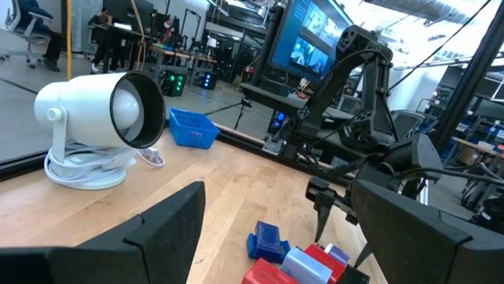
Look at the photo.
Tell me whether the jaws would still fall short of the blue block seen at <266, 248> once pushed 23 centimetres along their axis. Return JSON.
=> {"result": false}
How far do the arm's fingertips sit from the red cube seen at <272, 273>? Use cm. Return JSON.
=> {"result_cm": 22.8}
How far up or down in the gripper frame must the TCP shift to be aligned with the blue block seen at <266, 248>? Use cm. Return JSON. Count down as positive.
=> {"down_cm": 18.7}
